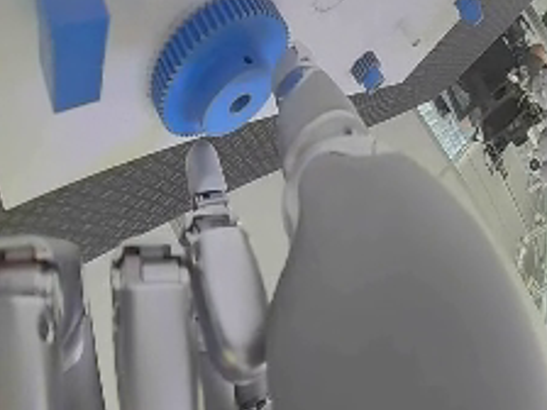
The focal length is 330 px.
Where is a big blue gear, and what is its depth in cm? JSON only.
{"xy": [213, 74], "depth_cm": 11.1}
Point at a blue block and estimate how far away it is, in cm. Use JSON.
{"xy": [74, 18], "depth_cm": 5.0}
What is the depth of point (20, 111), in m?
0.075
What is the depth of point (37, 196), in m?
0.113
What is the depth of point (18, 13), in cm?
5.6
